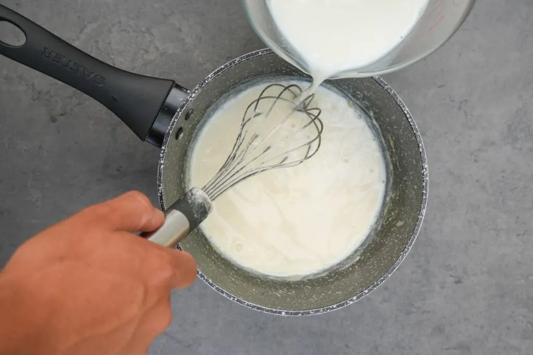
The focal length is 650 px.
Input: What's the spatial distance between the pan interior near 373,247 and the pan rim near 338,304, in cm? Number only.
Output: 6.8
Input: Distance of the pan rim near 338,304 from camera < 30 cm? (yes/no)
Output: No
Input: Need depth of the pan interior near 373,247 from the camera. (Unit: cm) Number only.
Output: 44.7
